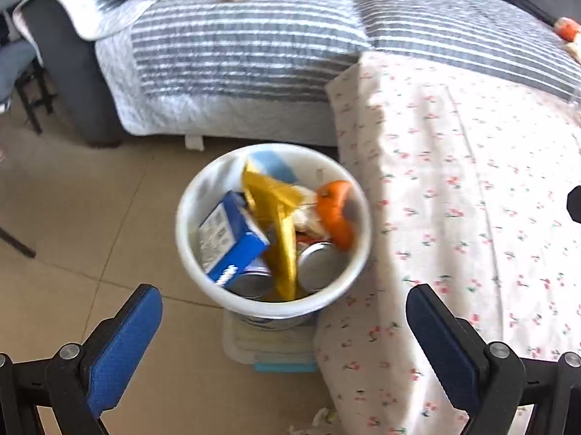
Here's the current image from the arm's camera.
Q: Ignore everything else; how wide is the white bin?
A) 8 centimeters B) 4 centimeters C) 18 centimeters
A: C)
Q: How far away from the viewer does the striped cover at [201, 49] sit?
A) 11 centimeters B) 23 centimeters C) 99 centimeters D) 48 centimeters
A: D)
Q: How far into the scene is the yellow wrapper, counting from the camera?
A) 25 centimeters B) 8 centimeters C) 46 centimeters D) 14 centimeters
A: A)
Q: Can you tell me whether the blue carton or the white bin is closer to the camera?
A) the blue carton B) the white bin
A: A)
